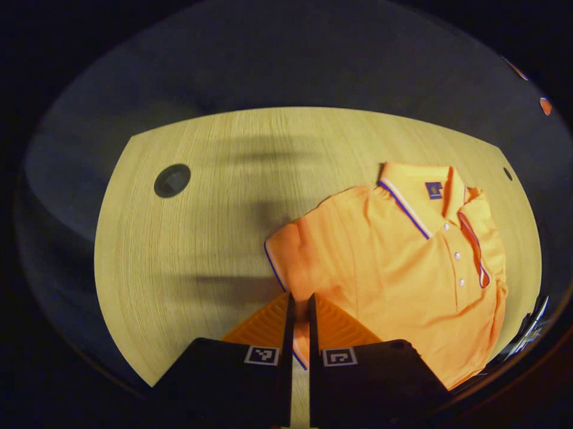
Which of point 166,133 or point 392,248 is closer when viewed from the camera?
point 392,248

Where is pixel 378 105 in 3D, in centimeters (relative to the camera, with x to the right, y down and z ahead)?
(16.5, -23.4, 27.2)

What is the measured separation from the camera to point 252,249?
0.200 metres

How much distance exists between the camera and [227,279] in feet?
0.610

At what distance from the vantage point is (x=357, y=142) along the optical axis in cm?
26.6

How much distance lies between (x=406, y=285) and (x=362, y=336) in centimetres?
13.4

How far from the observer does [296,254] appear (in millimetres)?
175

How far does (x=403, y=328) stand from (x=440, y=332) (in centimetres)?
7.1

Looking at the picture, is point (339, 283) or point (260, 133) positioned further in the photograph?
point (260, 133)

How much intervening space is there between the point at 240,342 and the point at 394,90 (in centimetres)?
41.5

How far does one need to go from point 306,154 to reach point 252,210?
0.382 ft

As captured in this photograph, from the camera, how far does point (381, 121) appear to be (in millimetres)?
292

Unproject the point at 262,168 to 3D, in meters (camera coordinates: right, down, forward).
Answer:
(-0.031, -0.068, 0.242)

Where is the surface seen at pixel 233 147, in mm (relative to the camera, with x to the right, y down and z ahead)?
(-79, -112, 258)

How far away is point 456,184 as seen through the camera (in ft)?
0.731

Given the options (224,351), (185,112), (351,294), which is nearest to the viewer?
(224,351)

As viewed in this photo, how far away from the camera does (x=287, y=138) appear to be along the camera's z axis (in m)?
0.265

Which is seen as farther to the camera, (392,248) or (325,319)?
(392,248)

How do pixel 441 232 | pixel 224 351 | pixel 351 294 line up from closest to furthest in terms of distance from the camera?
pixel 224 351 < pixel 351 294 < pixel 441 232

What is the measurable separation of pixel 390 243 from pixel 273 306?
6.03 inches

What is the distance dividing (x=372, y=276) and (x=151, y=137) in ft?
1.461

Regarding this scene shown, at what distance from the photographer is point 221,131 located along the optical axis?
0.890ft

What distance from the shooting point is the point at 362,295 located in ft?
0.557
